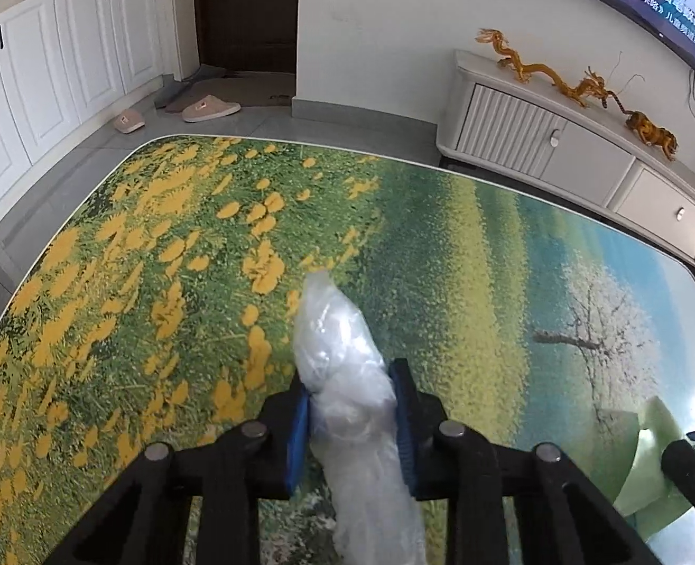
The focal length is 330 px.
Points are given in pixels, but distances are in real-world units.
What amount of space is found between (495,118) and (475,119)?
0.059 m

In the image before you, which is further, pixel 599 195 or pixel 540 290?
pixel 599 195

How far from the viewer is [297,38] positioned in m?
0.974

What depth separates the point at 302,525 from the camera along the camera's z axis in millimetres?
94

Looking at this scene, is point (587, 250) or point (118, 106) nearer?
point (587, 250)

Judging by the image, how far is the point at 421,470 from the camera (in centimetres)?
6.6

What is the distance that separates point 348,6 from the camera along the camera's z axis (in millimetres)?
828

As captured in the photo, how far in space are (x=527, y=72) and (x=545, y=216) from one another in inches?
34.56

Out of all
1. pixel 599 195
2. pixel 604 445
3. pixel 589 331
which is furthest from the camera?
pixel 599 195

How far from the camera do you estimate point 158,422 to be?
112 millimetres

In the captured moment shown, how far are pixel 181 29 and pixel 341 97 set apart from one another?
1.288 metres

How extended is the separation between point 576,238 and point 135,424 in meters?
0.297

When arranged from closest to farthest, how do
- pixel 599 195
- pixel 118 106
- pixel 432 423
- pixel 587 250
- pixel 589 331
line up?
pixel 432 423 < pixel 589 331 < pixel 587 250 < pixel 599 195 < pixel 118 106

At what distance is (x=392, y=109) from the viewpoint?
3.648 feet

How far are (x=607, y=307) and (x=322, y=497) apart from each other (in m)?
0.201

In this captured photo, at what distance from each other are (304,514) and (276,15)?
2.022 m

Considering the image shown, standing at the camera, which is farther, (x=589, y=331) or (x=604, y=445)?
(x=589, y=331)

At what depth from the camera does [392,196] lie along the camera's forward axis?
0.206m

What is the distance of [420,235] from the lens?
0.186m

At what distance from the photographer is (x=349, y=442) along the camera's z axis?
0.088 metres

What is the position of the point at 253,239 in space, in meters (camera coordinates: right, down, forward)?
(-0.053, -0.024, 0.177)

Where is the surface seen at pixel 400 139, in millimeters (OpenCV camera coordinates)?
(204, -556, 1170)

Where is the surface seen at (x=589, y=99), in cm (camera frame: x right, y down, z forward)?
(81.7, -62.2, 73.7)
